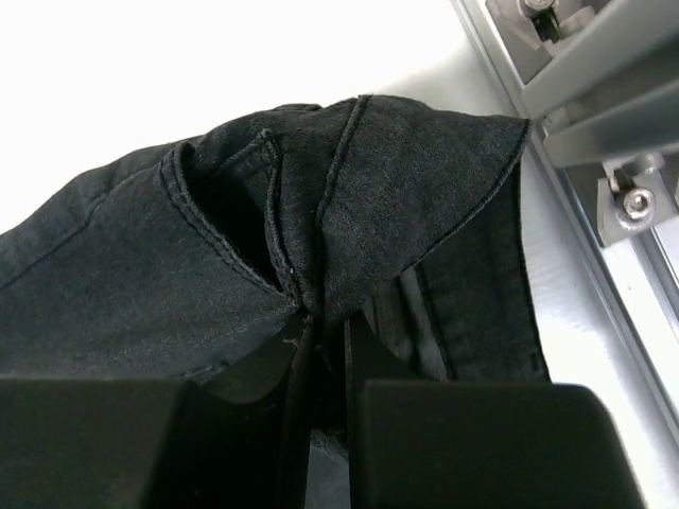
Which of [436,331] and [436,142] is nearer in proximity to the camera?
[436,142]

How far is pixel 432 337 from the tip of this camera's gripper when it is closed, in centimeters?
5.9

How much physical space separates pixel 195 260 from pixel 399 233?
0.074 meters

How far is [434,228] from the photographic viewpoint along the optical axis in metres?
0.141

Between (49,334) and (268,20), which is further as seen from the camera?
(268,20)

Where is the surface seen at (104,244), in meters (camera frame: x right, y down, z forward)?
(-0.094, -0.005, 0.163)

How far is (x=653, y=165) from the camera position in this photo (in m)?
0.165

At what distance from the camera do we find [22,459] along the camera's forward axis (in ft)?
0.100

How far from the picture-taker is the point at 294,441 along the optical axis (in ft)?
0.289

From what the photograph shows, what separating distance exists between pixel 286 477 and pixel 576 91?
15.5cm

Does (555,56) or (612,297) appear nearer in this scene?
(555,56)

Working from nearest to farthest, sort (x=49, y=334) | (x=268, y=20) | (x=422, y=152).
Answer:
1. (x=422, y=152)
2. (x=49, y=334)
3. (x=268, y=20)

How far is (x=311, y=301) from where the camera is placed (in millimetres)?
125

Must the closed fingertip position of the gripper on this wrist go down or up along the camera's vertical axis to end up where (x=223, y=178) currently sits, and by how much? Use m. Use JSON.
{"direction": "up", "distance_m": 0.047}

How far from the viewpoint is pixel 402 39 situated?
0.229 metres

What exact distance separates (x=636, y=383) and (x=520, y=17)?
20.4cm

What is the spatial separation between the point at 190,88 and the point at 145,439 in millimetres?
261

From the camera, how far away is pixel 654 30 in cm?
10.0

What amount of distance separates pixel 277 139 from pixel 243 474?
108 millimetres

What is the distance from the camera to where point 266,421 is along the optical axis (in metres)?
0.062

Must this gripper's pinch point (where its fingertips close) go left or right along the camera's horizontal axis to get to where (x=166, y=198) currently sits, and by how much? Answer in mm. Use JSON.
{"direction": "left", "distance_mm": 58}

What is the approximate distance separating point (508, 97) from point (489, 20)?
42mm

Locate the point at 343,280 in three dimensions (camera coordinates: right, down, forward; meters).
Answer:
(0.000, 0.007, 0.127)

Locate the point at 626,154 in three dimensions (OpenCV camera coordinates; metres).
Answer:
(0.094, -0.035, 0.136)

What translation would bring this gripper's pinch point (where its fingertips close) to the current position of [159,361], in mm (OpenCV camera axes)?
(-67, 22, 15)

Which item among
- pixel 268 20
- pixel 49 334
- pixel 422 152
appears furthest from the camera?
pixel 268 20

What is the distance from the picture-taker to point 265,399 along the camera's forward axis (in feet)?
0.202
